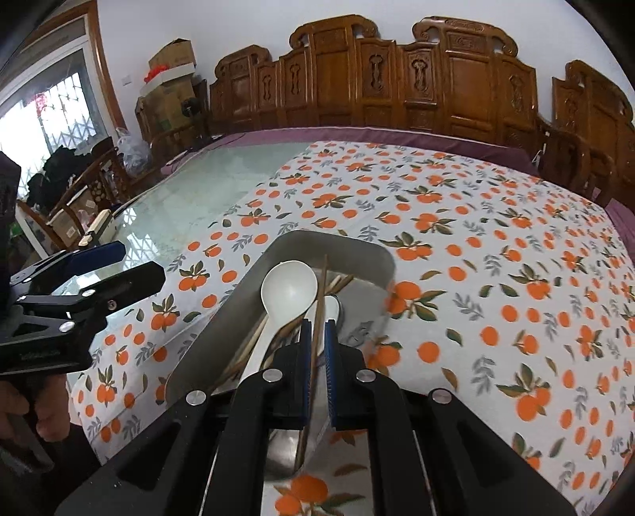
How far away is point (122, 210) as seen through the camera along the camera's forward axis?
58.9 centimetres

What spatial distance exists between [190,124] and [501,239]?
1.950m

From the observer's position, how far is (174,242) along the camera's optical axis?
15.62 inches

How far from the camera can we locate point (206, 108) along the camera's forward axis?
4.923 feet

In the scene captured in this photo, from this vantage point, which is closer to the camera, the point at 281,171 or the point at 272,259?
the point at 272,259

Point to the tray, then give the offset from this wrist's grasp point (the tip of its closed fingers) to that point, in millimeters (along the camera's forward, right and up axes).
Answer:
(369, 254), offset (96, 49, 49)

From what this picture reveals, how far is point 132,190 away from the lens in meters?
1.234

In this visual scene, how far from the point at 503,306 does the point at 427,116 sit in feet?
3.537

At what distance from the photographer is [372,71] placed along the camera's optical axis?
90.5 centimetres

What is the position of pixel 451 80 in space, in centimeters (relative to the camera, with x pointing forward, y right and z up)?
(74.2, 62.2, 86.1)

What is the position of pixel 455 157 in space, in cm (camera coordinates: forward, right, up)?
(45.6, 32.0, 25.3)

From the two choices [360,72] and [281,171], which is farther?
[360,72]

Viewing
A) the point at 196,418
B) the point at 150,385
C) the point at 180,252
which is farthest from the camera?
the point at 180,252

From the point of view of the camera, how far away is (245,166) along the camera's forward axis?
0.595 metres

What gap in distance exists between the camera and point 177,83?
1.236 meters

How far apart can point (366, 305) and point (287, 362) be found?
6.22 inches

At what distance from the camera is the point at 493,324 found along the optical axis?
191mm

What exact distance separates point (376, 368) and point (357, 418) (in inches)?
5.37

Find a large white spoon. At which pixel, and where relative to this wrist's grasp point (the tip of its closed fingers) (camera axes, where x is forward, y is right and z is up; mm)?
(288, 288), offset (105, -28, 17)
